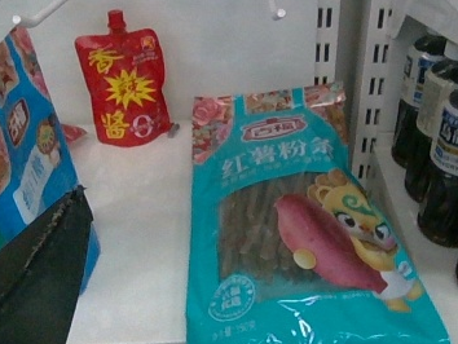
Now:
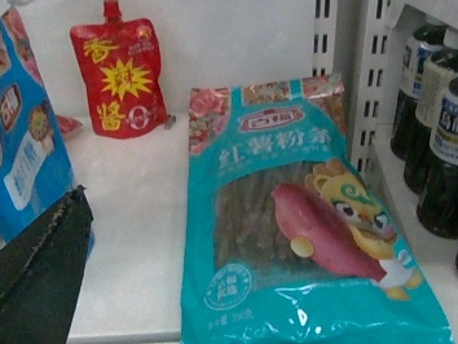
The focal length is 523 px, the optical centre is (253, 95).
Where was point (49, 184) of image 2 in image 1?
[56, 195]
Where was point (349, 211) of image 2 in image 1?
[351, 222]
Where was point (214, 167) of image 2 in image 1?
[217, 177]
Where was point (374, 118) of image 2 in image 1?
[375, 125]
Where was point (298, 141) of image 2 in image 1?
[300, 151]
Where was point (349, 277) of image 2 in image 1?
[351, 289]
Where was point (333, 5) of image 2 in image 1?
[334, 15]
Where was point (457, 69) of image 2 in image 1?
[457, 80]
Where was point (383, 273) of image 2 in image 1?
[384, 285]
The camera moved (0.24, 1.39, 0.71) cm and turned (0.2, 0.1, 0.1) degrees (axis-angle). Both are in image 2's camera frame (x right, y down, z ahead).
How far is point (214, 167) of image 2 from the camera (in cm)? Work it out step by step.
In image 1: (217, 177)
Lens distortion: small
Without the rotation = (217, 177) rotated by (-0.2, -0.1, -0.1) degrees = (216, 179)
Parallax in y = 179 - 167 = 12 px
Pixels from centre = 179 - 95 = 84 px
Depth = (focal length · move down - pixels from centre · move ahead) / parallax = (523 · 1.39 - 84 · 0.71) / 12 = (726.97 - 59.64) / 12 = 667.33 / 12 = 55.6 cm
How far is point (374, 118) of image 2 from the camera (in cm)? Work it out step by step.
In image 1: (375, 125)
Lens distortion: small
Without the rotation = (375, 125) rotated by (-0.2, -0.1, -0.1) degrees = (374, 127)
Parallax in y = 127 - 118 = 9 px, too small to triangulate
Depth by eye ≈ 73.6 cm
